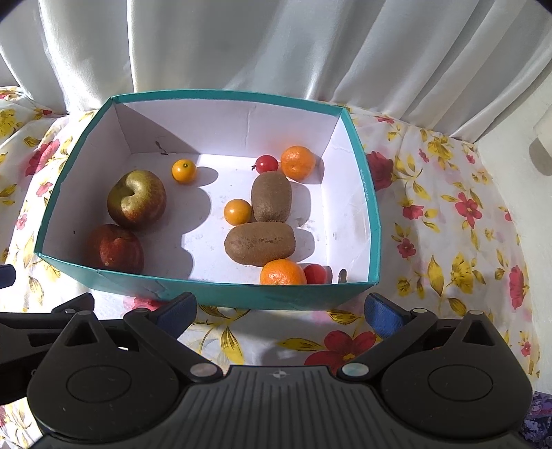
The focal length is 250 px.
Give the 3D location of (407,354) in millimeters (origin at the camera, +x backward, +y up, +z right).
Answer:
(-63, -36, 38)

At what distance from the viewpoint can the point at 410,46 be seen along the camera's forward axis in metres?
0.288

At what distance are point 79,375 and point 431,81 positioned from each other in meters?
0.540

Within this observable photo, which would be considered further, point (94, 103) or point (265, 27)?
point (94, 103)

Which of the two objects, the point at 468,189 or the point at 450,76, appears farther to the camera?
the point at 468,189

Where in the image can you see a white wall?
(518, 193)

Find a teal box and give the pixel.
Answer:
(220, 294)

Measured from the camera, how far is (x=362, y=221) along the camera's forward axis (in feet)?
0.749

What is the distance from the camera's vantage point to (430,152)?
430 millimetres

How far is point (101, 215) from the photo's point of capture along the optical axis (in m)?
0.265

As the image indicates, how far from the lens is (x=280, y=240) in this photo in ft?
0.874

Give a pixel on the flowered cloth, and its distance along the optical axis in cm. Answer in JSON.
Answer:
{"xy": [448, 235], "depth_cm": 35.0}

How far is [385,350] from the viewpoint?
0.063m

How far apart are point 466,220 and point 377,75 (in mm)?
299

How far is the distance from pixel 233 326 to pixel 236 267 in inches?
2.58

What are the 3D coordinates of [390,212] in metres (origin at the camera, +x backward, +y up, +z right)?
(-0.346, 0.029, 0.160)

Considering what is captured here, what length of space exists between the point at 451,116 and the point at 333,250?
1.451ft

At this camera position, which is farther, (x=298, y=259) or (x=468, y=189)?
(x=468, y=189)

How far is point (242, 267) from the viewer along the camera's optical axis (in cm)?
28.1

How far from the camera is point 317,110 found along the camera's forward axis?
0.892ft
